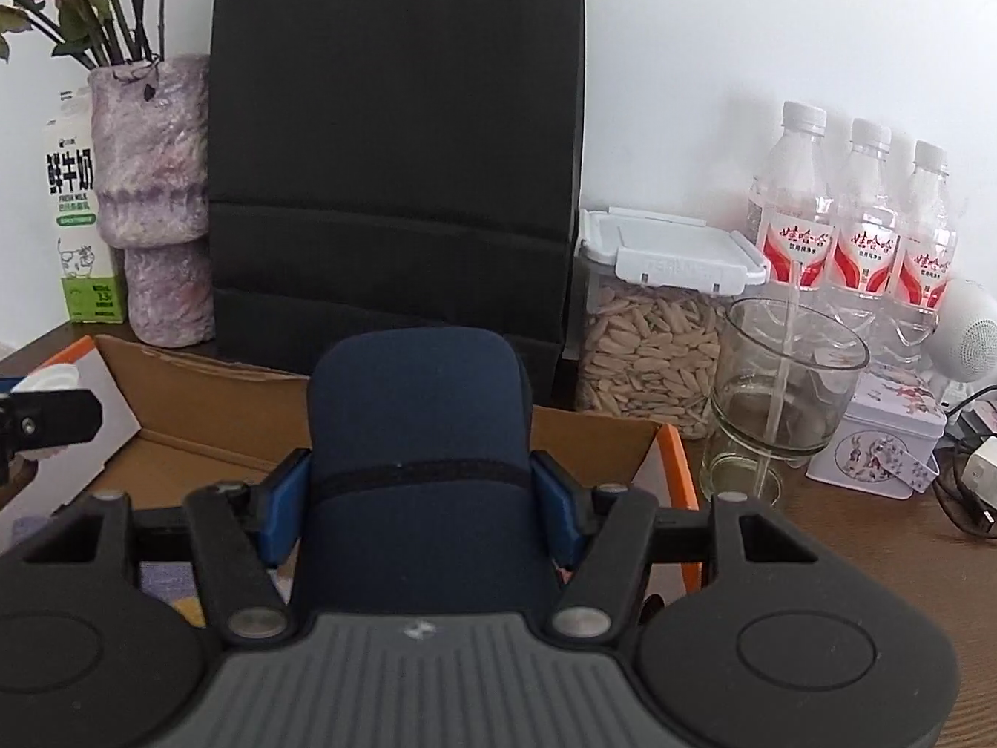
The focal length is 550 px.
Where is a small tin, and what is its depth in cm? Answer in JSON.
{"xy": [873, 444], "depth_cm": 26.0}
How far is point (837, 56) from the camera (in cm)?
28.9
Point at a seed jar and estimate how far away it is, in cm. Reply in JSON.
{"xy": [650, 329], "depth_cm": 31.0}
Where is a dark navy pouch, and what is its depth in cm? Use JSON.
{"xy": [420, 432], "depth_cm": 12.7}
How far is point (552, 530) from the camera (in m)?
0.110
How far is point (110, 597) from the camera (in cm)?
5.4
